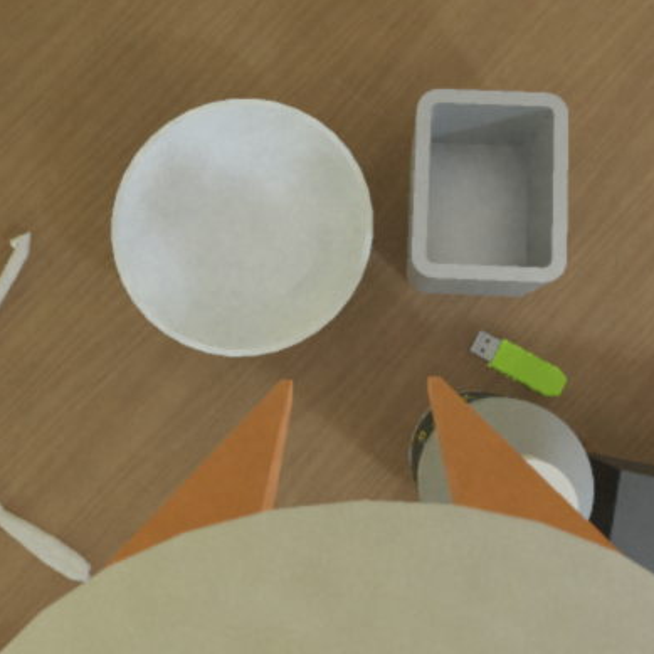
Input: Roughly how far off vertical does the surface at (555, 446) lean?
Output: 35°.
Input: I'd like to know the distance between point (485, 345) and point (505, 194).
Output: 8 centimetres.
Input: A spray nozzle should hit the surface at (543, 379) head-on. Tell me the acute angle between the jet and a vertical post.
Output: 1°.
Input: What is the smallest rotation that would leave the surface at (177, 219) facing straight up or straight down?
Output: 41°.
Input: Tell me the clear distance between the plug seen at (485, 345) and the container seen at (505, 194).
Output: 2 centimetres.
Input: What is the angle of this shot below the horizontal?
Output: 84°.
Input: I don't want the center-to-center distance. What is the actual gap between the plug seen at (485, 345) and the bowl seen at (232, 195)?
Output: 7 centimetres.
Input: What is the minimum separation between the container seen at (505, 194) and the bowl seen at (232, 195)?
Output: 2 centimetres.
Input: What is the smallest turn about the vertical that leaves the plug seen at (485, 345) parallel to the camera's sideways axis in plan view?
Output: 29°.
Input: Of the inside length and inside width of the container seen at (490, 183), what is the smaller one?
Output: 5 centimetres.
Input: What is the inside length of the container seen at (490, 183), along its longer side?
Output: 7 centimetres.
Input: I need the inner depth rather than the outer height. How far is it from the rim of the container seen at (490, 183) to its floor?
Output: 5 centimetres.
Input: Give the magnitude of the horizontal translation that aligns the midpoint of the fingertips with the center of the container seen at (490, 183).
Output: 10 centimetres.
